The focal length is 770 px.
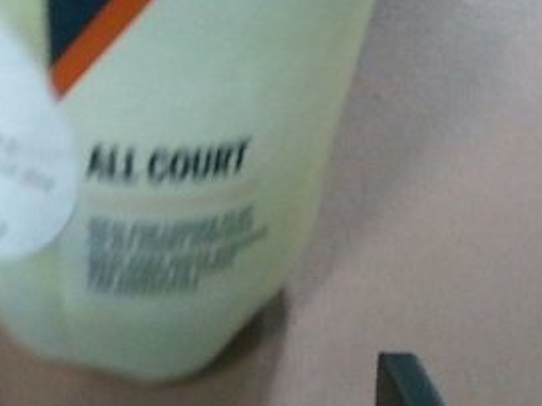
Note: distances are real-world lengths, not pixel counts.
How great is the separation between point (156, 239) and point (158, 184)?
0.043ft

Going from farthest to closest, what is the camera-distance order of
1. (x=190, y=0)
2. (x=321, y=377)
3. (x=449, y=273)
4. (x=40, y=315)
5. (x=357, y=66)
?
(x=357, y=66) > (x=449, y=273) > (x=321, y=377) > (x=40, y=315) > (x=190, y=0)

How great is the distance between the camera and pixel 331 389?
0.167 m

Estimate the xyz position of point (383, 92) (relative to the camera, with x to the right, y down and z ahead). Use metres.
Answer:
(0.033, -0.033, 0.231)

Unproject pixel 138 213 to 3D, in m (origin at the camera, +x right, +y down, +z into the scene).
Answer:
(-0.020, 0.001, 0.113)

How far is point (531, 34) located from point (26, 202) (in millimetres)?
200

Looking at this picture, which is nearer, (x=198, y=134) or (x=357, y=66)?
(x=198, y=134)

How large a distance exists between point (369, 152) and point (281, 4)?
0.125 meters

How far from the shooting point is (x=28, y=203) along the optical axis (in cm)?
11.3

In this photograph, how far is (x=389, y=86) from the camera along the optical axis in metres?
0.233

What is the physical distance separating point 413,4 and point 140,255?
0.175 meters

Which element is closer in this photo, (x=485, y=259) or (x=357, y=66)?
(x=485, y=259)

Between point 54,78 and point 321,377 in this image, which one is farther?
point 321,377

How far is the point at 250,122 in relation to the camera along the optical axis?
0.105 meters

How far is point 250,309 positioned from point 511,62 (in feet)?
0.458

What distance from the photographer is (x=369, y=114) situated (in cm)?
22.4

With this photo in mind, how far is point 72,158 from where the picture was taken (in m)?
0.104

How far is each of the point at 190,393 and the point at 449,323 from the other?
0.061 metres

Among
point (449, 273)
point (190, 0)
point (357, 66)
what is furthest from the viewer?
point (357, 66)

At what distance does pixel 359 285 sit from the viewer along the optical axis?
0.185 metres

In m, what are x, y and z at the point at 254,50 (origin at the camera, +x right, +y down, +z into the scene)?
(-0.002, -0.019, 0.095)

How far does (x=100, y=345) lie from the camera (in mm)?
143

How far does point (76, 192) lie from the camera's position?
109 millimetres
